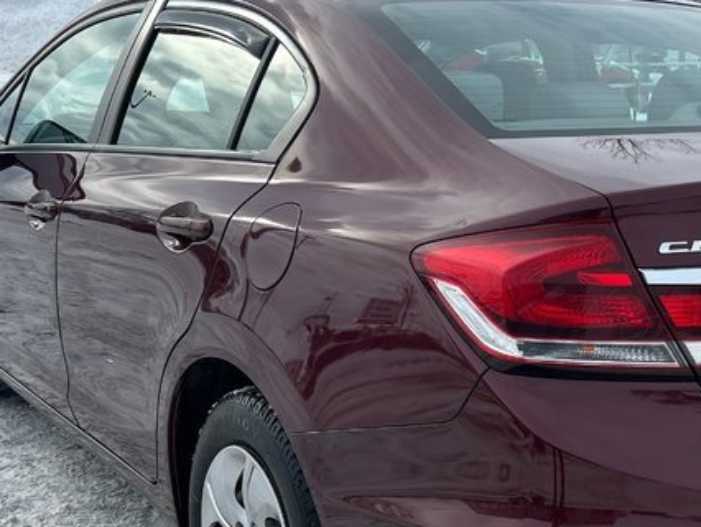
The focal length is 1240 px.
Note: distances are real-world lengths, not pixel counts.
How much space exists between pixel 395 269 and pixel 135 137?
4.68 ft

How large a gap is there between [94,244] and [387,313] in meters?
1.39

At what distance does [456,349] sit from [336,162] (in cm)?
63

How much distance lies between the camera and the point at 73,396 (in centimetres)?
363

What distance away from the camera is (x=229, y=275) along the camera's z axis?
2660 millimetres

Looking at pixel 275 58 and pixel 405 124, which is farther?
pixel 275 58

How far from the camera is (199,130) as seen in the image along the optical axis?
3.10m

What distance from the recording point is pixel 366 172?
2440mm

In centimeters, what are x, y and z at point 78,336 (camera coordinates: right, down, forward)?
(-74, 20, 351)

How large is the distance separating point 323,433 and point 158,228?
2.91ft

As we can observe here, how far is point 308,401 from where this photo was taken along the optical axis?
2.34 metres

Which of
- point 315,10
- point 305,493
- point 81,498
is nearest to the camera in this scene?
point 305,493

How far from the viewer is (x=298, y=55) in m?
2.84

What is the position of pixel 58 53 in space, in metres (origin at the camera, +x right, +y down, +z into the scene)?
(-0.97, -0.70, 4.35)

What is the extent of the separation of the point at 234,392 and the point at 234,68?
858 millimetres

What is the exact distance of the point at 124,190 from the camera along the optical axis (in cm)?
324

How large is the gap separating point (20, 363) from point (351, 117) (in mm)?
1958

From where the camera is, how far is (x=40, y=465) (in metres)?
4.31

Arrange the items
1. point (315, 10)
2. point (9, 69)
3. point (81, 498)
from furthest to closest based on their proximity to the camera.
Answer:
point (9, 69), point (81, 498), point (315, 10)

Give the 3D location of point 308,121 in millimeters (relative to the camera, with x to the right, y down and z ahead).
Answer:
(-85, -301, 2686)

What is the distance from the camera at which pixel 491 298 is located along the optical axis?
2.01 m

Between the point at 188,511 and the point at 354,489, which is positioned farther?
the point at 188,511

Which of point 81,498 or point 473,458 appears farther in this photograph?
point 81,498
